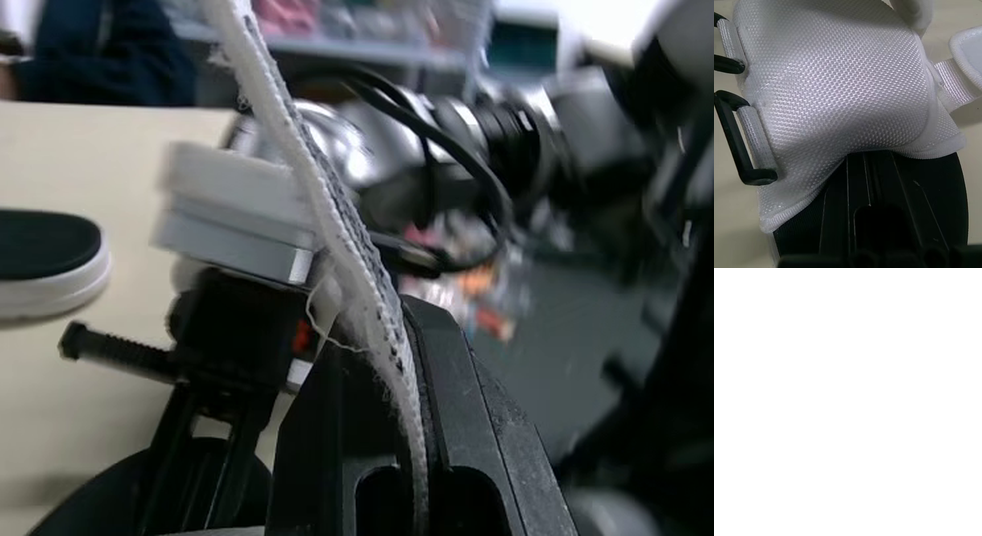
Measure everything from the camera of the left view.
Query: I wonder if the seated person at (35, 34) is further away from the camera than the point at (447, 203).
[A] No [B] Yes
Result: B
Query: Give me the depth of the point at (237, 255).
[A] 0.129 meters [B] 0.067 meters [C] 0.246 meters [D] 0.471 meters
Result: A
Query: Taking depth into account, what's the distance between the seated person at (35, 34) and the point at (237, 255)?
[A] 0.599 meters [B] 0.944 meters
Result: B
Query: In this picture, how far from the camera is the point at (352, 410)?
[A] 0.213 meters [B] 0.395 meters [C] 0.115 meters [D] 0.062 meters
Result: D
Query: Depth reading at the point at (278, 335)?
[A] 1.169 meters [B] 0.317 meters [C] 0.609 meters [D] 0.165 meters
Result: D
